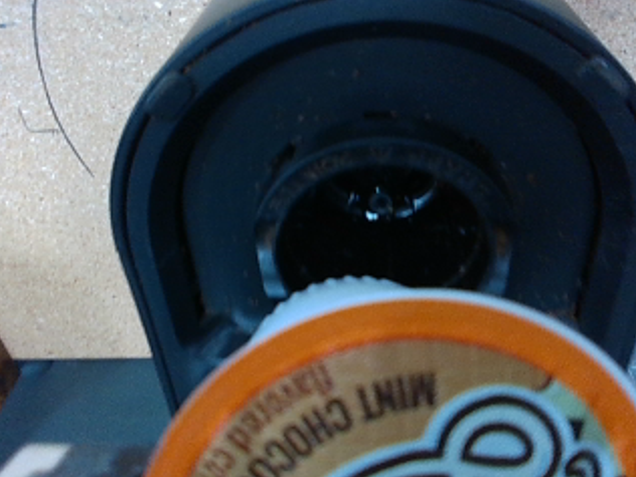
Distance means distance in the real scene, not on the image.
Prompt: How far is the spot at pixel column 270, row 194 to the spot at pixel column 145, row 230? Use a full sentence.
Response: The direct distance between the spot at pixel column 270, row 194 and the spot at pixel column 145, row 230 works out to 2.9 centimetres.

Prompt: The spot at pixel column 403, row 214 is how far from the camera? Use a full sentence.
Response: The camera is separated from the spot at pixel column 403, row 214 by 17.6 centimetres.

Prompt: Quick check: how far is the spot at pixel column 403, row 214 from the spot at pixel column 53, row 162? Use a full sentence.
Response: Measured in 3D, the distance from the spot at pixel column 403, row 214 to the spot at pixel column 53, row 162 is 35.7 centimetres.

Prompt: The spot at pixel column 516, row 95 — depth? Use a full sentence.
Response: The spot at pixel column 516, row 95 sits 11.8 centimetres from the camera.

